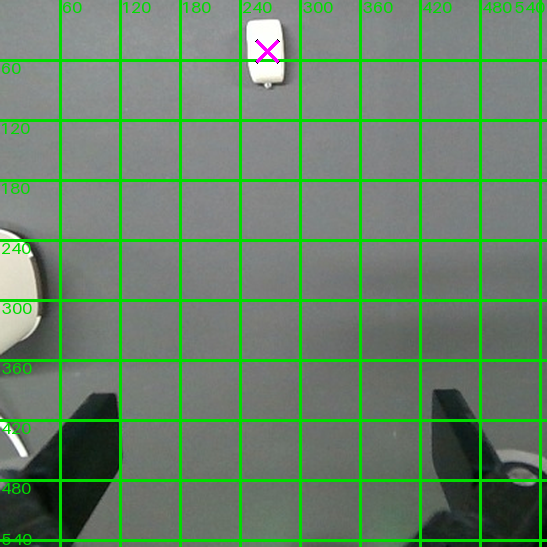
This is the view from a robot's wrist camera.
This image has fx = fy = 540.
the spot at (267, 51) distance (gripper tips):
17.6 inches.
